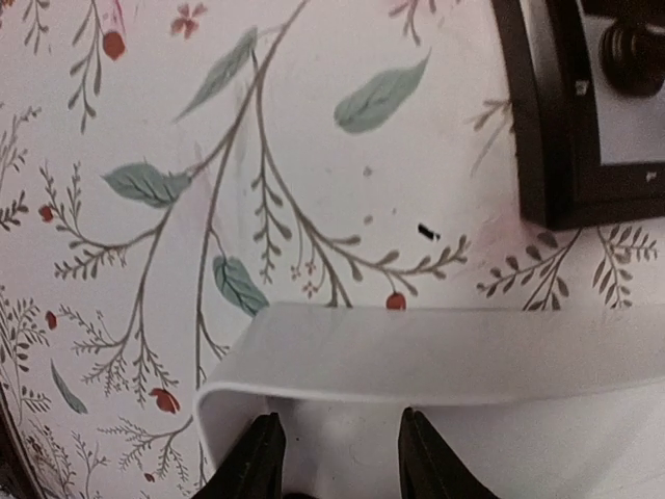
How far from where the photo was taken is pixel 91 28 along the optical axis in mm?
76

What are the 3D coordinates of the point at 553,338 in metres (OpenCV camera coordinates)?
(0.056, 0.023, 0.076)

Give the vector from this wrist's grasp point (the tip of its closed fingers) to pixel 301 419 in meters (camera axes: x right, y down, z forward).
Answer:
(-0.012, 0.003, 0.011)

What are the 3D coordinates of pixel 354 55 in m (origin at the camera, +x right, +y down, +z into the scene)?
(0.005, -0.045, 0.075)

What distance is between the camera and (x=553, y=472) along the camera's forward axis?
103 mm

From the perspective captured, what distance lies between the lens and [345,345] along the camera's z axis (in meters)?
0.079

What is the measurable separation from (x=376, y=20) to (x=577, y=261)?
8.2 centimetres

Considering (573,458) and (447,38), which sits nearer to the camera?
(447,38)

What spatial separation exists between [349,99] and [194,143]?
0.041 meters

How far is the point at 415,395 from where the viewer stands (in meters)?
0.065

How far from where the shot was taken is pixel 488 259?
3.33 inches

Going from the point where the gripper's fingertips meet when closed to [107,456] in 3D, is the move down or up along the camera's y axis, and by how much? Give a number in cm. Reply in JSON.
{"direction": "down", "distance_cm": 4.9}

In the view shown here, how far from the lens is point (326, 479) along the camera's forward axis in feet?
0.369

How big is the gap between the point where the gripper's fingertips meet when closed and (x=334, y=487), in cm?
4.3

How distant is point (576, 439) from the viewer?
0.319 feet

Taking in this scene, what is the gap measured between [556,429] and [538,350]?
0.179ft

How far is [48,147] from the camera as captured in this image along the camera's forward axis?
3.45 inches

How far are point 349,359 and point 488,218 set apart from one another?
0.047m

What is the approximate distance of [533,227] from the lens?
8.1 centimetres

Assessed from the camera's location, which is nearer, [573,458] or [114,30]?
[114,30]

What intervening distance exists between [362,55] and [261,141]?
3.2cm

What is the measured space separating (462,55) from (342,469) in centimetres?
13.3

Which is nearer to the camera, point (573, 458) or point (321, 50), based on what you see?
point (321, 50)

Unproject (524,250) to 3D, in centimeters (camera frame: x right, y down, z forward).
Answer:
(4.9, 0.1, 8.3)

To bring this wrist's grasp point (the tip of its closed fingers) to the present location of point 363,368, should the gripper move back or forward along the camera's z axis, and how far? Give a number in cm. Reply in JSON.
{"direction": "back", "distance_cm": 2.1}
